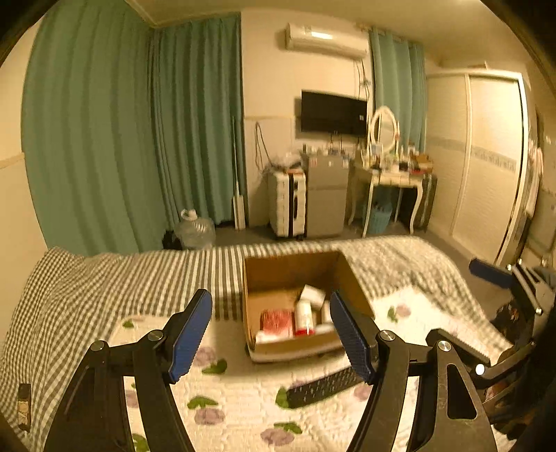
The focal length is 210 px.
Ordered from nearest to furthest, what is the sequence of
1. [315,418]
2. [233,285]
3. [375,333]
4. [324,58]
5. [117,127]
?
[375,333] → [315,418] → [233,285] → [117,127] → [324,58]

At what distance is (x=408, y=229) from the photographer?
7.037ft

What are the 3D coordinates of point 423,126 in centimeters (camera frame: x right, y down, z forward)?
(191.0, -139.0, 187.1)

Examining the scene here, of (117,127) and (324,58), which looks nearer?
(117,127)

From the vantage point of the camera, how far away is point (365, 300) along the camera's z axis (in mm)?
353

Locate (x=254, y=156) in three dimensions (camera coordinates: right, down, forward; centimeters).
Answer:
(-15.7, -81.5, 202.0)

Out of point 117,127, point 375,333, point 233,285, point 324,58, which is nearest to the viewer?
point 375,333

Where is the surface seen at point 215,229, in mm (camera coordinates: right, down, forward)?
(-603, -101, 2342)

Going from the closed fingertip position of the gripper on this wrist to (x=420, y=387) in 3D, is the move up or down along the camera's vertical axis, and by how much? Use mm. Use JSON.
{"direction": "down", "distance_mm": 24}

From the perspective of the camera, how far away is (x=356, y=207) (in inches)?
89.28

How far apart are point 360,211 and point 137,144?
92.65 inches

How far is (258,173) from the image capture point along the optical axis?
2104mm

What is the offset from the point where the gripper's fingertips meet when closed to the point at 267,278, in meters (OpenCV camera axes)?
(-0.006, 0.053, 0.333)

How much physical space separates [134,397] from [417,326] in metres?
0.585

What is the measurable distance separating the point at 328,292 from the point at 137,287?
471mm

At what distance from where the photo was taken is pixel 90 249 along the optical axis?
88.4cm

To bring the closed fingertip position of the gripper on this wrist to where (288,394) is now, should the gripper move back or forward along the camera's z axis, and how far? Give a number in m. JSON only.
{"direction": "forward", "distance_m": 0.166}

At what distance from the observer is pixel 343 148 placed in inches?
79.59

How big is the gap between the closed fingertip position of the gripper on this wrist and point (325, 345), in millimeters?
266

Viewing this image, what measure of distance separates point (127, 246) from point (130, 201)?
349 mm

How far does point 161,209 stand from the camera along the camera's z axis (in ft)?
6.540

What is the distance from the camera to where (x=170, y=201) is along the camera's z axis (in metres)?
2.087

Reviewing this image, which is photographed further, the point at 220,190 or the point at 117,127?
the point at 220,190

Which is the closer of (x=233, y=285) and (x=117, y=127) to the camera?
(x=233, y=285)

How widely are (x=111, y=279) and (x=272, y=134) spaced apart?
1.897 meters

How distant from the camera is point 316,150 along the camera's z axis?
5.864 feet

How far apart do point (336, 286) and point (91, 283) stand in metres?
0.671
